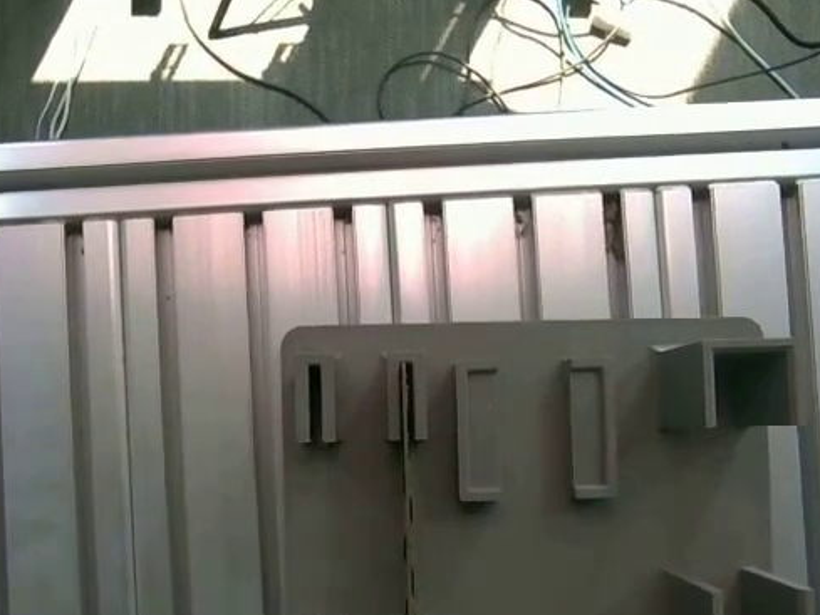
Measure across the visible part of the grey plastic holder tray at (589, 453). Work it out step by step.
True span ≈ 20.6 cm
Edge pixels: (283, 553), (768, 543)
Span in the image = √((768 - 283)² + (553 - 543)²) = 485 px
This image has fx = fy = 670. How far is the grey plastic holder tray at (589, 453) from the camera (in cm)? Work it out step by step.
Depth = focal length × true span / span in the image = 670 × 20.6 / 485 = 28.5 cm
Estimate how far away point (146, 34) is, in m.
1.148
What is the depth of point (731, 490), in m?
0.281
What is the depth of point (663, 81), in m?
1.146
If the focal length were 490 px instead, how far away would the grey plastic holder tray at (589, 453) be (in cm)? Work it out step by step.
Depth = focal length × true span / span in the image = 490 × 20.6 / 485 = 20.8 cm
